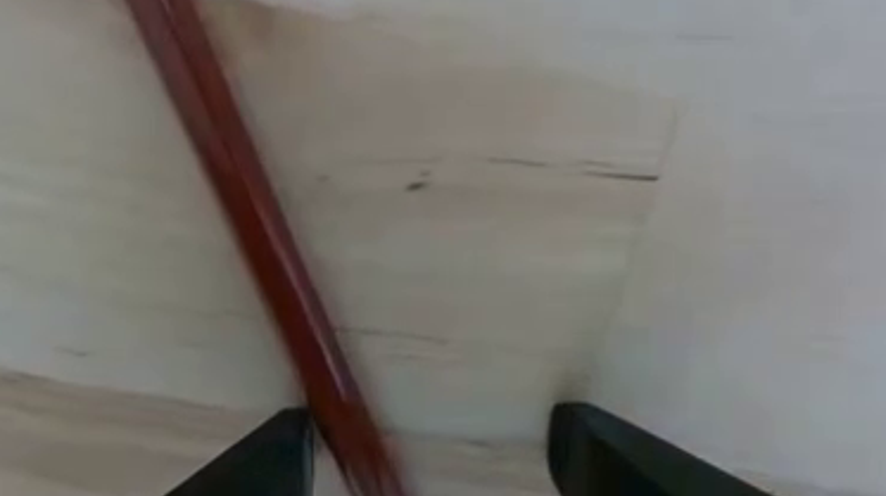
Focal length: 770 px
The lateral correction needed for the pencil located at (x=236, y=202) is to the left.
